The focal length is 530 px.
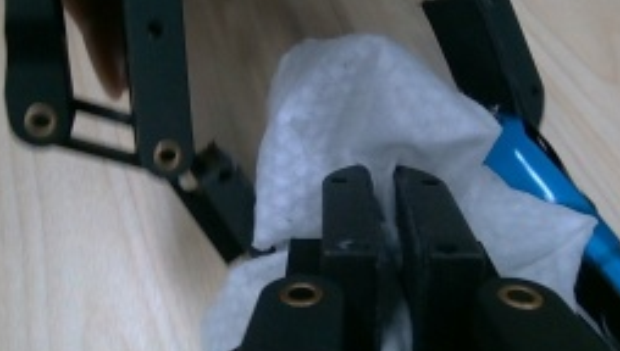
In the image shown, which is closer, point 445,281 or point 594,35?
point 445,281

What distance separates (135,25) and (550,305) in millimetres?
79

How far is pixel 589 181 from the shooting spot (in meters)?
0.149

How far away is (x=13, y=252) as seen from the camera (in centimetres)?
14.1

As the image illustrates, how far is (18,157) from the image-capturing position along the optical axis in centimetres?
15.5

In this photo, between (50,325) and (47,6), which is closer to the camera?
(47,6)

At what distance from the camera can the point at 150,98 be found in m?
0.096

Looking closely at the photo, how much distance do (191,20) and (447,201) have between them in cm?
13.1

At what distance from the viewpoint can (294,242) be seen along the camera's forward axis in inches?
3.38

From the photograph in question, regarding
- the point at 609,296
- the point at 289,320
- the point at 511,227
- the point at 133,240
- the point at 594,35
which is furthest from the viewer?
the point at 594,35

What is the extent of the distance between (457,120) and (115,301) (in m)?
0.098

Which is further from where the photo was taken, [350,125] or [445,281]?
[350,125]

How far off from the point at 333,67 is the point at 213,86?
0.087 meters

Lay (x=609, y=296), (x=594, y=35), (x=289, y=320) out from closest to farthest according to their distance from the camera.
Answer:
(x=289, y=320)
(x=609, y=296)
(x=594, y=35)

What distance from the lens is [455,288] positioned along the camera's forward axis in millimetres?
66

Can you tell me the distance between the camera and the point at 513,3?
18.2 centimetres

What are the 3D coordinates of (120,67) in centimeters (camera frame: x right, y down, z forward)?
(-3.9, -2.2, 10.9)

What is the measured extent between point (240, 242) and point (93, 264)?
0.170ft

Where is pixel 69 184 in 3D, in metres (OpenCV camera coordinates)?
(-0.067, 0.002, 0.151)

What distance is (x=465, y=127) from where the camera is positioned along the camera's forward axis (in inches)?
3.20

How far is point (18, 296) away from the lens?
13.6cm

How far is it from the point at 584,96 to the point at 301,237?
0.121 meters

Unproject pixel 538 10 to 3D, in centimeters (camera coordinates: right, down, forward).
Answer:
(7.9, -5.7, 18.0)
